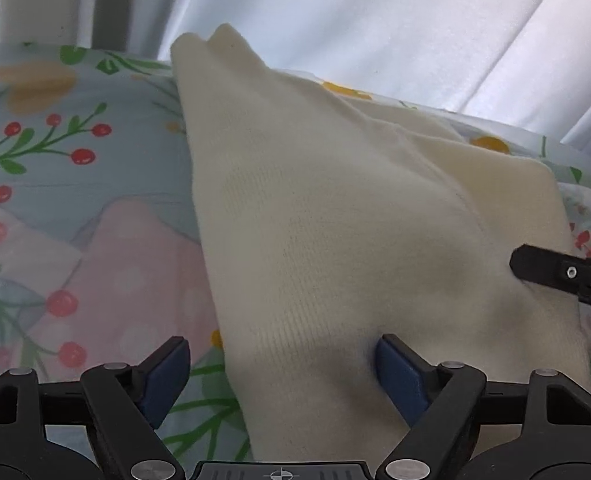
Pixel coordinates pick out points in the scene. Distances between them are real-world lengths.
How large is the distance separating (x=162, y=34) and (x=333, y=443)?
328mm

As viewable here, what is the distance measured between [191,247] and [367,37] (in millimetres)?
285

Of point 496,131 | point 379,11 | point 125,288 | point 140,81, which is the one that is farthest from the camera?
point 496,131

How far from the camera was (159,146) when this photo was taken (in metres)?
0.245

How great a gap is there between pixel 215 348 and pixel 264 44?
28.7 centimetres

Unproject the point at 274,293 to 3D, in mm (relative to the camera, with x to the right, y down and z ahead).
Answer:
(-7, 18, 146)

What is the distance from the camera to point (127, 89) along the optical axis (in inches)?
10.16

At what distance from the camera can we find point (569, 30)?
0.371 metres

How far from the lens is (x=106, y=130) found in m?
0.239

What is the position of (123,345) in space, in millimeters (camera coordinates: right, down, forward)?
(-73, 45, 171)

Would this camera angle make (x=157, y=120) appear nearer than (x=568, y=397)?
No

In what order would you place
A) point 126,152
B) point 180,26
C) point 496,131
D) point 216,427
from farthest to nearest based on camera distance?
point 496,131 → point 180,26 → point 126,152 → point 216,427

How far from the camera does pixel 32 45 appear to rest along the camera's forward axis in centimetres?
26.4

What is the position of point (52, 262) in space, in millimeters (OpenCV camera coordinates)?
(-113, 11, 180)

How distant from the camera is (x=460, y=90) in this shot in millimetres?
448

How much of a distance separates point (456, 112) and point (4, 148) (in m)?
0.435

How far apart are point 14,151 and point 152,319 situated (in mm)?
132

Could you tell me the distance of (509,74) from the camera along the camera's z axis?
1.402 feet

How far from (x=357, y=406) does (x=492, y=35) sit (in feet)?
1.354

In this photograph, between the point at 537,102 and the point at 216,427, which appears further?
the point at 537,102

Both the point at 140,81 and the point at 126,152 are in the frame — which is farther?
the point at 140,81

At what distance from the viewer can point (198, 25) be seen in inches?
12.77

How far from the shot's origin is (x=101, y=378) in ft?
0.290
